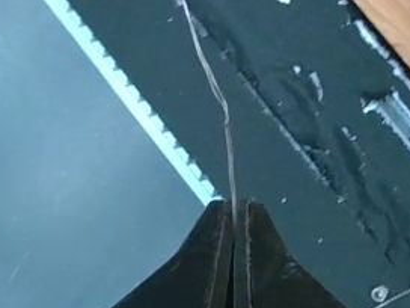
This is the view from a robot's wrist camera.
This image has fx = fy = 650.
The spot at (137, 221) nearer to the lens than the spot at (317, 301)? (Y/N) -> N
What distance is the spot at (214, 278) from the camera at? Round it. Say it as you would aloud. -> Ten centimetres
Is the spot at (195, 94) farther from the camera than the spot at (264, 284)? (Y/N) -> Y
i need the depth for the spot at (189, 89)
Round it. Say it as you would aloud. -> Thirty-three centimetres
